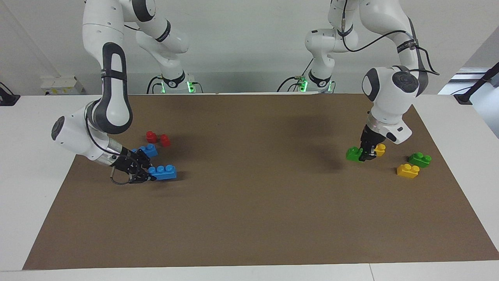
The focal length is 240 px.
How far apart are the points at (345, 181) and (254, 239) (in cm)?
43.0
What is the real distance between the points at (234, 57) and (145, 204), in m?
1.280
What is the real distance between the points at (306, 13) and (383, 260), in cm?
143.7
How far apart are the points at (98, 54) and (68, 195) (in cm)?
57.0
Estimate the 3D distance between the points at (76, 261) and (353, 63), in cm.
203.5
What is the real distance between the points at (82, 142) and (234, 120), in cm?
62.4
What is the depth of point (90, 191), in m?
0.920
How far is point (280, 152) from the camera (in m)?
1.041
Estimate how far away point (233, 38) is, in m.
1.674
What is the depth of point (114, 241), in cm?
82.0
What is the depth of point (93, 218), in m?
0.862
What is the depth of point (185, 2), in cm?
145.7
